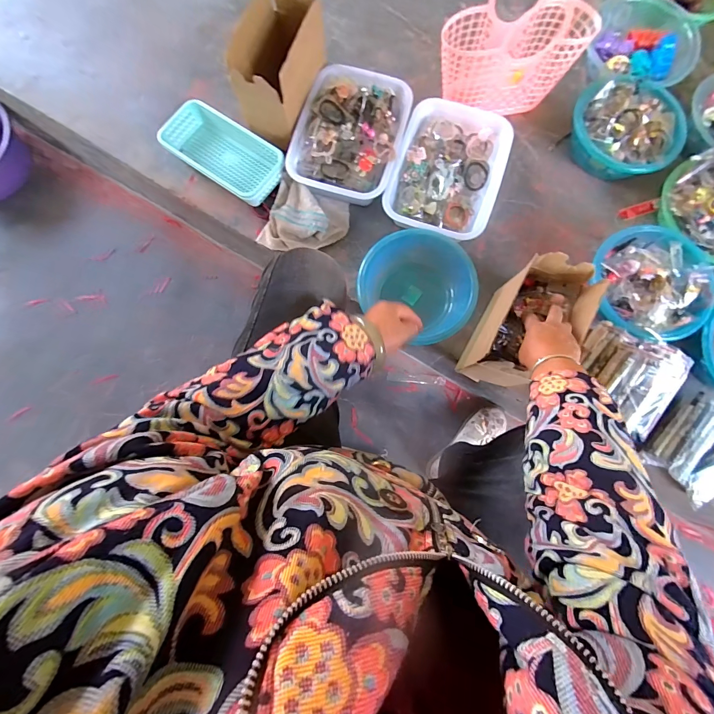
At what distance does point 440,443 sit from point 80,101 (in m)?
1.182

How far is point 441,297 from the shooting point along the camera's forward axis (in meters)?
0.715

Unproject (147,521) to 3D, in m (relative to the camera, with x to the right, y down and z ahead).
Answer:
(-0.098, 0.077, 0.161)

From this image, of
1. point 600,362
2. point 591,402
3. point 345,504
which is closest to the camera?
point 345,504

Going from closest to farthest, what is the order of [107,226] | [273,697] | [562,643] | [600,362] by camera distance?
[273,697], [562,643], [600,362], [107,226]

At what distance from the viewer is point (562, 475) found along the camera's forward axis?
0.336m

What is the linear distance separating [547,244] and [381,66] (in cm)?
59.5

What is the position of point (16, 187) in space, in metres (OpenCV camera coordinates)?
(-0.940, -0.467, 0.948)

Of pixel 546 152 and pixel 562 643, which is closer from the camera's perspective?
pixel 562 643

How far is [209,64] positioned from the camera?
84.2 centimetres

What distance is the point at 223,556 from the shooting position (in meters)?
0.183

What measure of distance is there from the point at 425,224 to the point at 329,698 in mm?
716

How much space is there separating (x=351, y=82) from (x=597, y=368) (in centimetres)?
75.5

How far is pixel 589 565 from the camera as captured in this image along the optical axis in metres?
0.253

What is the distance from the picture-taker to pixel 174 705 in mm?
130

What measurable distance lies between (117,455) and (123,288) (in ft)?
2.804

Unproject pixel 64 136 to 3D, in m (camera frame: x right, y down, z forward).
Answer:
(-0.715, -0.538, 0.841)

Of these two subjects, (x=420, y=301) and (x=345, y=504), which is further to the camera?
(x=420, y=301)

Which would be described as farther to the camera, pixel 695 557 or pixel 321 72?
pixel 695 557

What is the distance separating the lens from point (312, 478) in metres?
0.243

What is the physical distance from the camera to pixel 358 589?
0.488ft

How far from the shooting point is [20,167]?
0.937 metres

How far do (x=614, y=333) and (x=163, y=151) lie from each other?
1.008 meters
